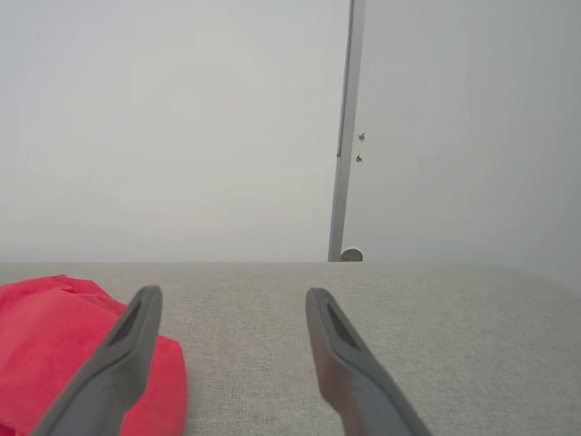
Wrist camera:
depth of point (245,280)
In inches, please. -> 16.5 inches
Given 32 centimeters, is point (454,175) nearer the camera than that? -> no
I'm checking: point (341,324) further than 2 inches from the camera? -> yes
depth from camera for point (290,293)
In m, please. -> 0.396 meters
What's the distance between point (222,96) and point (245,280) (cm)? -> 31.1 centimeters
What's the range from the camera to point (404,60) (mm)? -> 635 millimeters
